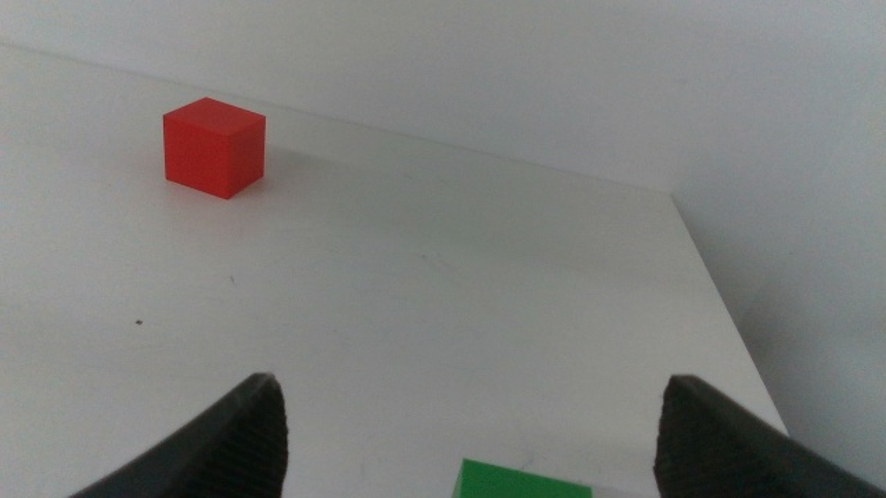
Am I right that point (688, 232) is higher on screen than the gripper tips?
Yes.
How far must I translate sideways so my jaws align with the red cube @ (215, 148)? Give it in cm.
Roughly 16.7 centimetres left.
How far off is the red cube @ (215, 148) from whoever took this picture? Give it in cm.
Looks like 44.2 centimetres.
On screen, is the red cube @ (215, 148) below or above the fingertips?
In the camera image, the red cube @ (215, 148) is above the fingertips.
